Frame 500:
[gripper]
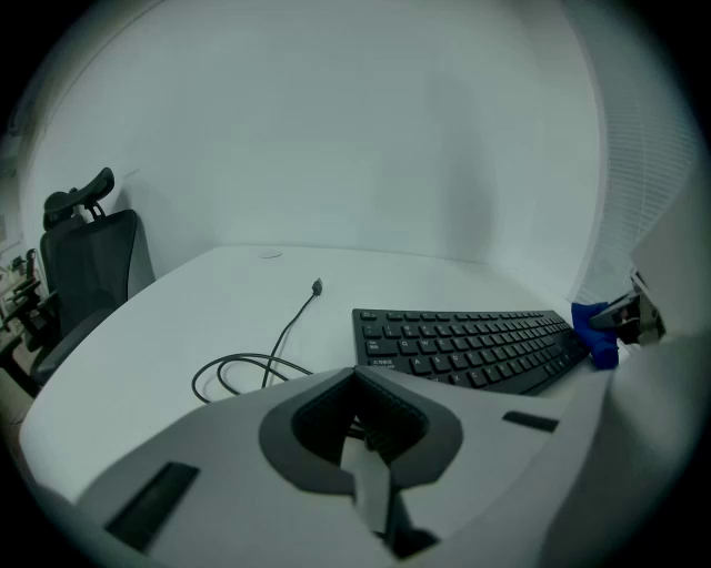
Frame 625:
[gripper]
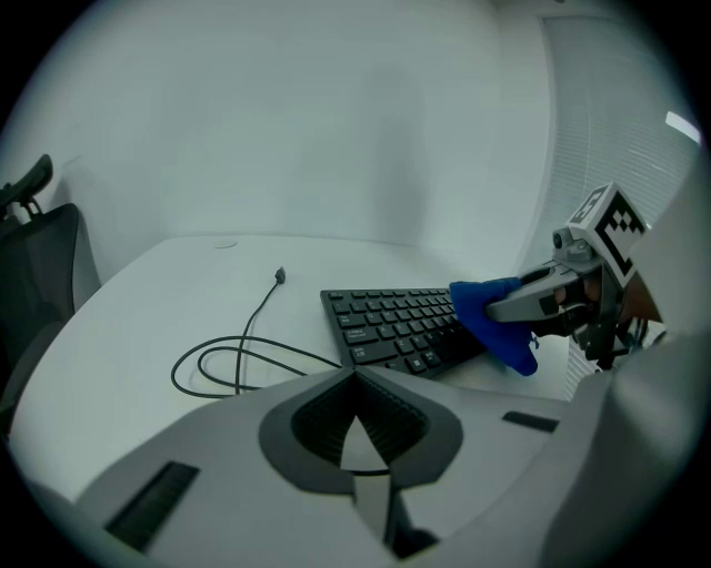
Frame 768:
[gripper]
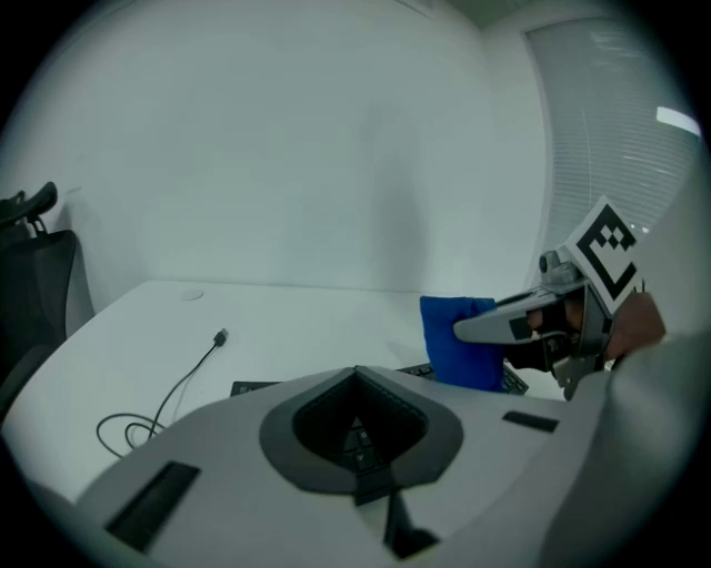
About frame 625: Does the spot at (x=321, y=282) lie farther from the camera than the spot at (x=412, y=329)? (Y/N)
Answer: Y
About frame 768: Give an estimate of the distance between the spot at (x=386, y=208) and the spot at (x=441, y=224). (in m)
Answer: roughly 0.236 m
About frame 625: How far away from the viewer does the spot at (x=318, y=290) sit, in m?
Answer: roughly 0.235 m
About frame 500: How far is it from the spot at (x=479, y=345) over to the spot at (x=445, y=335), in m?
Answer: roughly 0.037 m
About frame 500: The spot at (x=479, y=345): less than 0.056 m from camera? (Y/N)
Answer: N
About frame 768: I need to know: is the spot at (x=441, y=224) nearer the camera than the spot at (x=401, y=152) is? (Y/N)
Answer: N
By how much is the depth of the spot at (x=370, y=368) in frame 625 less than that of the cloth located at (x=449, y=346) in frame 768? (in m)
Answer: 0.055 m
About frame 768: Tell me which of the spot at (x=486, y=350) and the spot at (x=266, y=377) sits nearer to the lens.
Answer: the spot at (x=486, y=350)
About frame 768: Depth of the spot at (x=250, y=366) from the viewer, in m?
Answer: roughly 0.188 m
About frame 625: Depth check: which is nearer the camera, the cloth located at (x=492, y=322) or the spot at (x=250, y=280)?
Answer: the cloth located at (x=492, y=322)
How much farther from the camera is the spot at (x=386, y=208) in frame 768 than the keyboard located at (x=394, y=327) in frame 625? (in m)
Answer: 0.316 m
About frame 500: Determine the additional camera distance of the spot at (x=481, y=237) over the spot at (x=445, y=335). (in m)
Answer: roughly 0.356 m
